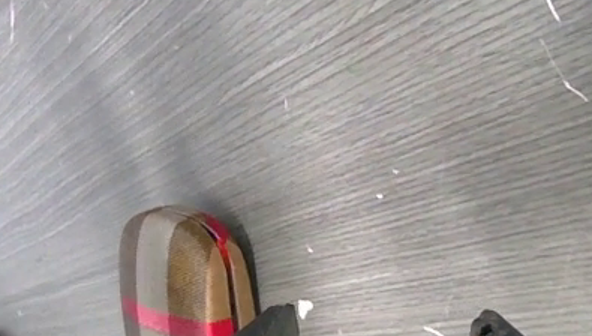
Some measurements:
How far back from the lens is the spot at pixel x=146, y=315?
about 27.4 centimetres
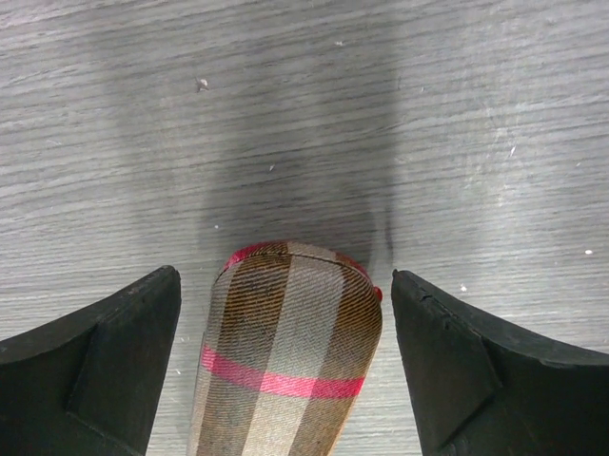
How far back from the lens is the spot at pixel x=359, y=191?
about 14.6 centimetres
